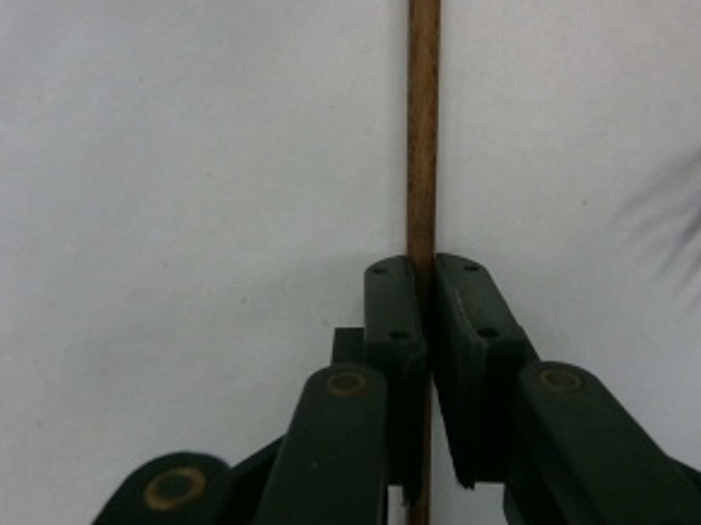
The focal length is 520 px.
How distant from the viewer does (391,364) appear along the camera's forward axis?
6.9cm

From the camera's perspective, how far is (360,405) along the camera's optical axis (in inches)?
2.44

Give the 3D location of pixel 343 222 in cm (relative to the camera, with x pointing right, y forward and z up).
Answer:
(-0.1, 10.7, 0.8)

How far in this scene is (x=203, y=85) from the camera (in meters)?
0.105

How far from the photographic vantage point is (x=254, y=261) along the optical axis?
4.25 inches

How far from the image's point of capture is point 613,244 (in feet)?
0.350

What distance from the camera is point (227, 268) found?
10.8cm

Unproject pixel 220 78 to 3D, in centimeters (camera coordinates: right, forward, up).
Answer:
(-2.6, 10.5, 3.7)

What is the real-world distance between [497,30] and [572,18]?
15mm

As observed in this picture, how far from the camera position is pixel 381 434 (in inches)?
2.26

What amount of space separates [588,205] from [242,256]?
73 mm

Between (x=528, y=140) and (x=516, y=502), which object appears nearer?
(x=516, y=502)

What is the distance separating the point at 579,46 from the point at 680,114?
2.6 cm

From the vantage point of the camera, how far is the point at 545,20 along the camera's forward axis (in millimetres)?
103

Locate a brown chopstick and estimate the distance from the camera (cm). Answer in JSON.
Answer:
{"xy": [422, 116], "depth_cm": 10.3}

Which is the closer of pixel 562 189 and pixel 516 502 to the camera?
pixel 516 502

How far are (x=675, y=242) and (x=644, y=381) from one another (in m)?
0.031
